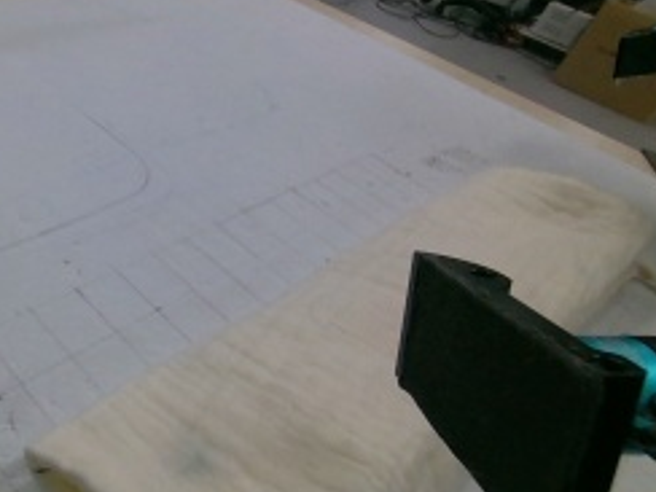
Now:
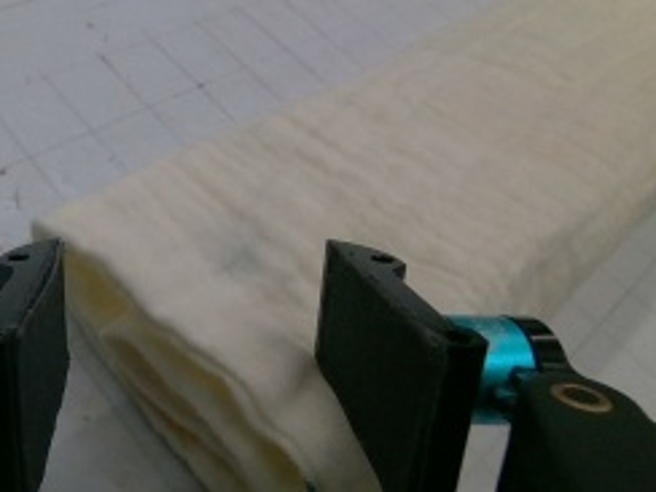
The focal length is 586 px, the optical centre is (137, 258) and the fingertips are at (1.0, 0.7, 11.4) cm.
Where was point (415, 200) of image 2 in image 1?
[328, 403]
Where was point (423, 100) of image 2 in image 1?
[330, 320]
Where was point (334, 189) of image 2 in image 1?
[264, 398]
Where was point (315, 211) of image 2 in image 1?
[251, 417]
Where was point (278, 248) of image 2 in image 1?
[223, 452]
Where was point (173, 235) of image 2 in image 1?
[137, 449]
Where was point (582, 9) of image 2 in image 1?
[454, 229]
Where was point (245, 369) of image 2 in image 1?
out of view
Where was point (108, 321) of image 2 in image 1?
out of view
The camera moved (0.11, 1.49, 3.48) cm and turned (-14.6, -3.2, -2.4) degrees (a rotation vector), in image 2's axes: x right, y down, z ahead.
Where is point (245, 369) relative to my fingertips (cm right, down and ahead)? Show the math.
In image 1: out of view, so can't triangulate
Depth by eye: about 8.8 cm
Right of the camera = (x - centre x) * depth / focal length = (245 - 137) * 8.8 / 586 = 1.6 cm
Down from the camera = (y - centre y) * depth / focal length = (369 - 258) * 8.8 / 586 = 1.7 cm
From the fingertips = (right, down, depth) - fingertips = (1.6, 1.7, 8.8) - (1.0, 0.7, 11.4) = (0.6, 1.0, -2.6) cm
Between the fingers? maybe
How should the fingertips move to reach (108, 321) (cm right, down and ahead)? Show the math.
In image 1: out of view, so can't triangulate
Depth by eye: about 10.5 cm
Right of the camera = (x - centre x) * depth / focal length = (108 - 137) * 10.5 / 586 = -0.5 cm
Down from the camera = (y - centre y) * depth / focal length = (321 - 258) * 10.5 / 586 = 1.1 cm
From the fingertips = (right, down, depth) - fingertips = (-0.5, 1.1, 10.5) - (1.0, 0.7, 11.4) = (-1.5, 0.4, -0.9) cm
Between the fingers? yes
